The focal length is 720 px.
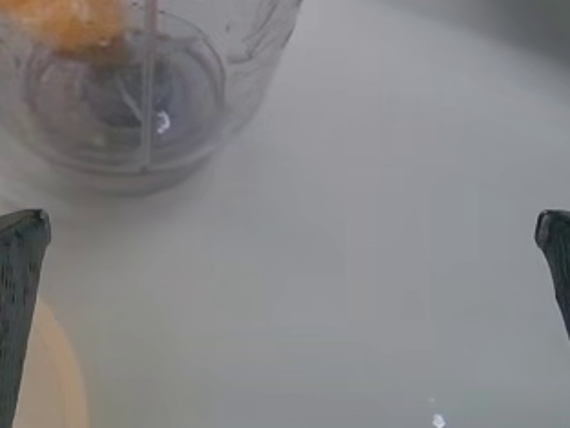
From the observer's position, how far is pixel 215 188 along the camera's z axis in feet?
0.82

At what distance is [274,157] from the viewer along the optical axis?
0.26 meters

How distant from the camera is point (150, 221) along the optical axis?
23.9 centimetres

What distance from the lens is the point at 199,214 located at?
0.24m

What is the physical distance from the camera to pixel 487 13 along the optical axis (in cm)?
34.9

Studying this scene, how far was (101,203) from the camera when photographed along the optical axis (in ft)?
0.79

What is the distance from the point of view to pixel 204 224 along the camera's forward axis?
0.24 m

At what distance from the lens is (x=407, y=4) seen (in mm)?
340
